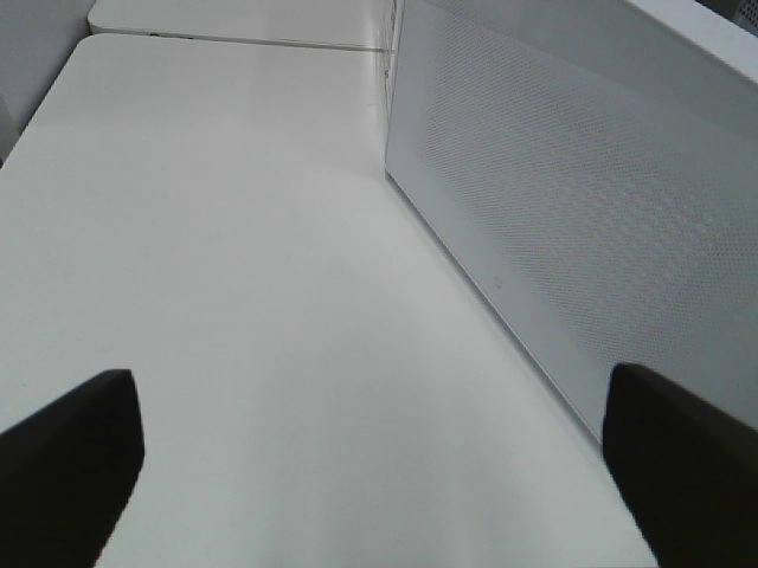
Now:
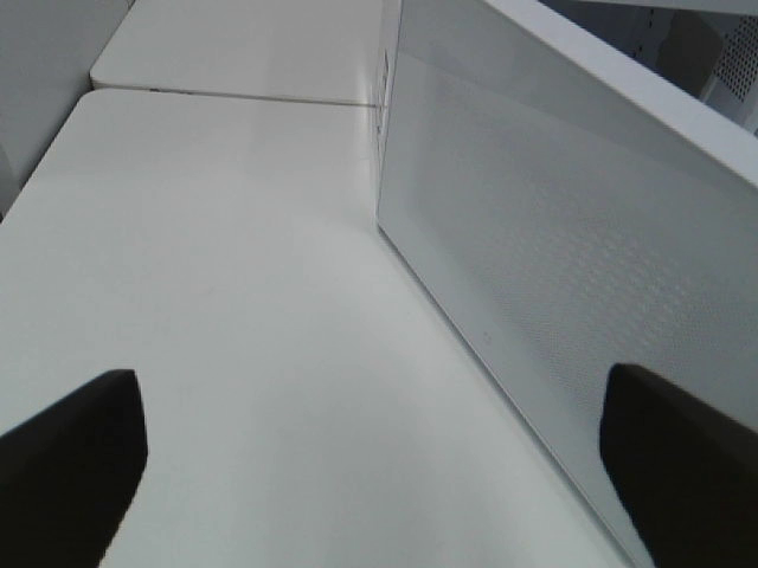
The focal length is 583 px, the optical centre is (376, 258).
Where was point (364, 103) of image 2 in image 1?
[370, 47]
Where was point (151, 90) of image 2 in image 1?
[150, 34]
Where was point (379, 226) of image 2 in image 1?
[387, 172]
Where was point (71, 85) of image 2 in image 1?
[69, 29]
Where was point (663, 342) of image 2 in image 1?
[680, 281]
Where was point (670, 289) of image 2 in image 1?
[690, 226]
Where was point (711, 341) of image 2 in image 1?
[730, 278]
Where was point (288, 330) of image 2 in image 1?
[295, 277]
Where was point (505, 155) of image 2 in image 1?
[519, 92]
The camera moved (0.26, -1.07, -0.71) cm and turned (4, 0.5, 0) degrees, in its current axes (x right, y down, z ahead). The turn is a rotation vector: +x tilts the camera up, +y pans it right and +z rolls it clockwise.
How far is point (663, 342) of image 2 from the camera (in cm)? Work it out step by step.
In image 1: (680, 281)
Lens distortion: small
Corrected for the turn = (680, 281) rotated by (-4, -0.5, 0) degrees = (675, 322)
Parallax in y = 322 - 342 = -20 px
Pixels from centre = 322 - 258 = 64 px
Depth = (focal length * move down - pixels from centre * move ahead) / parallax = (583 * (-1.07) - 64 * (-0.71)) / (-20) = (-623.81 - (-45.44)) / (-20) = -578.37 / (-20) = 28.9 cm
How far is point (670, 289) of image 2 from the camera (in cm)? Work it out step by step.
In image 1: (690, 226)
Lens distortion: small
Corrected for the turn = (690, 226) rotated by (-4, -0.5, 0) degrees = (683, 267)
Parallax in y = 267 - 289 = -22 px
Pixels from centre = 267 - 258 = 9 px
Depth = (focal length * move down - pixels from centre * move ahead) / parallax = (583 * (-1.07) - 9 * (-0.71)) / (-22) = (-623.81 - (-6.39)) / (-22) = -617.42 / (-22) = 28.1 cm
